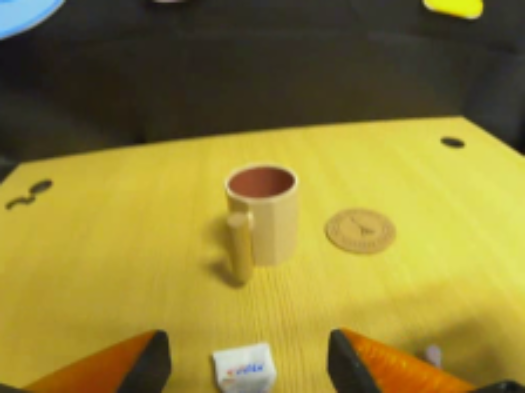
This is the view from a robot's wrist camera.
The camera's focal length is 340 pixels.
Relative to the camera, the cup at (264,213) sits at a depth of thirty-two centimetres.
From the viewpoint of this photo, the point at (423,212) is forty-three centimetres away.
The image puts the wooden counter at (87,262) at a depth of thirty-seven centimetres.
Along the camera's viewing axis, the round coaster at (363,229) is forty centimetres out.
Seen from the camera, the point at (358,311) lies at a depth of thirty centimetres.
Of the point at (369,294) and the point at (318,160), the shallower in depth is the point at (369,294).
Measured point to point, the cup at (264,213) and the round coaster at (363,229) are fifteen centimetres apart.
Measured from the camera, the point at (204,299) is thirty-three centimetres away.
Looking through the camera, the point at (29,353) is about twenty-five centimetres away.
